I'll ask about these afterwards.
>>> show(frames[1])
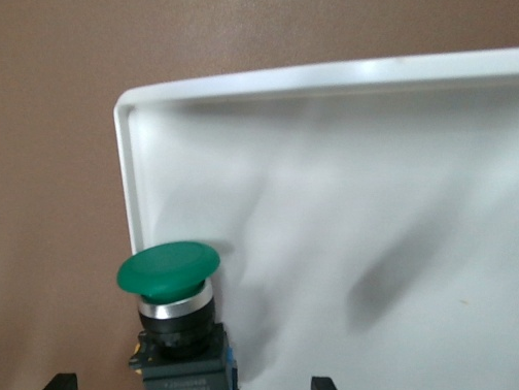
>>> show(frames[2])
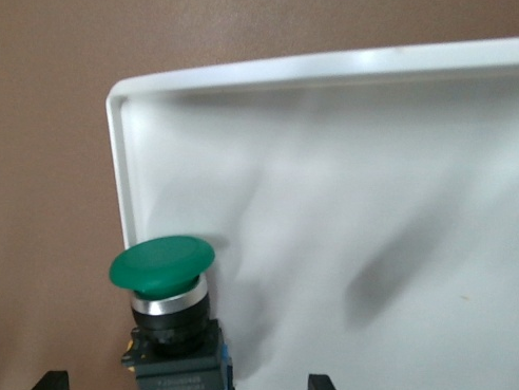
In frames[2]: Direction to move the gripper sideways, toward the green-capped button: left.
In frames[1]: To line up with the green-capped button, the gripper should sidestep left.
